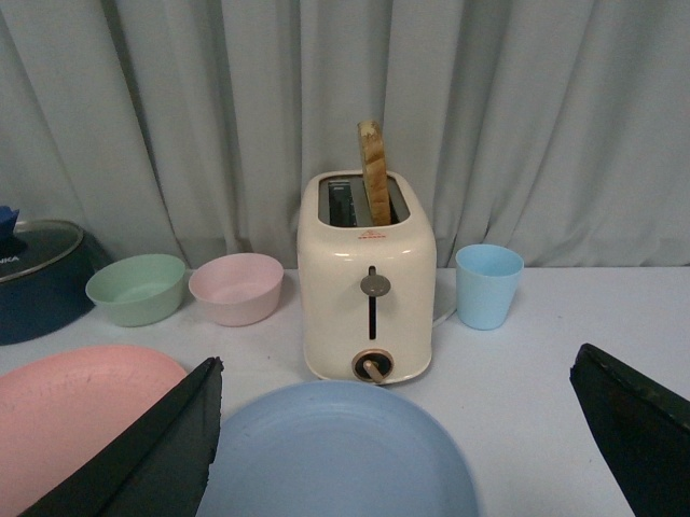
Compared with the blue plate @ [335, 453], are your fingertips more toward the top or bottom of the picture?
Top
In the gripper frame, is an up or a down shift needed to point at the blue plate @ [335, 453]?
Down
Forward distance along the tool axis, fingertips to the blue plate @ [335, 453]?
Around 6.2 in
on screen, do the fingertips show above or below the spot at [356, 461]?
Above
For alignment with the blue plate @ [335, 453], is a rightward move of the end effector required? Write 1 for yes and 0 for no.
0
